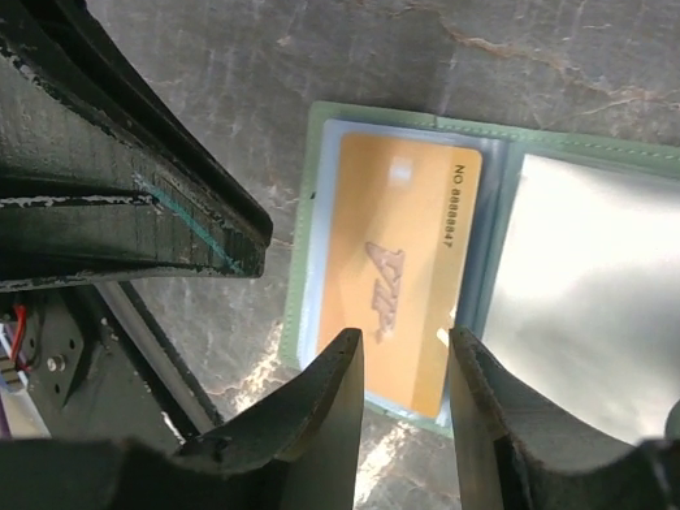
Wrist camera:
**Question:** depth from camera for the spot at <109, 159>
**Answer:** The spot at <109, 159> sits about 15 centimetres away.

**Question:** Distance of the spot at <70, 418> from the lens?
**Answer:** Close to 37 centimetres.

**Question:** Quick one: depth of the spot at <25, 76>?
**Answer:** Depth: 13 centimetres.

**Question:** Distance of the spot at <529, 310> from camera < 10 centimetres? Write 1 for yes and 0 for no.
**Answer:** 0

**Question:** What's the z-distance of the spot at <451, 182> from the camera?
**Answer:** It's roughly 17 centimetres from the lens.

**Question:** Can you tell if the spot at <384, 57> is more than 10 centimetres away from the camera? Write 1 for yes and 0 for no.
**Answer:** 1

